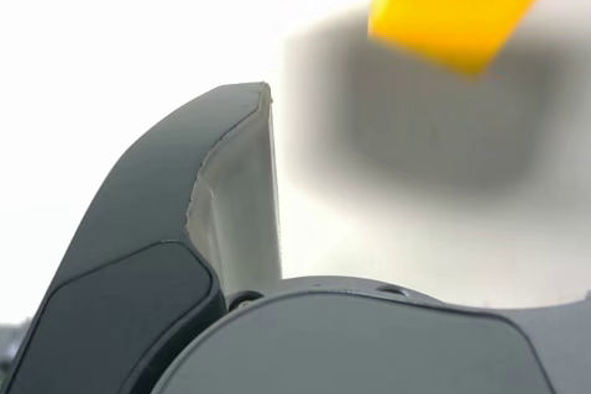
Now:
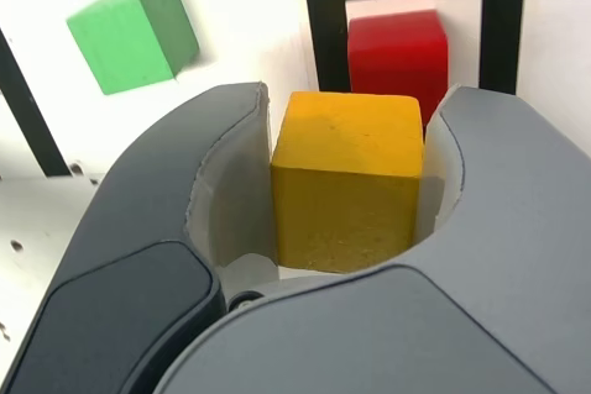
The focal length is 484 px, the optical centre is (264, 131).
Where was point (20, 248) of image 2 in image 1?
out of view
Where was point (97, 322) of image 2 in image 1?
on the gripper
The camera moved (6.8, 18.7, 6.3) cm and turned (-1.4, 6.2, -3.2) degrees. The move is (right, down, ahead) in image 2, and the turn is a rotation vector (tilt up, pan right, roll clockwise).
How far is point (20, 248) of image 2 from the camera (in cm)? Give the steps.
Same point in image 1: out of view, so can't triangulate
Depth by eye ≈ 36.5 cm
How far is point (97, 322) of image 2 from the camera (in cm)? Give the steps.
Same point in image 1: it moves with the camera, so can't triangulate
Depth by eye ≈ 6.5 cm
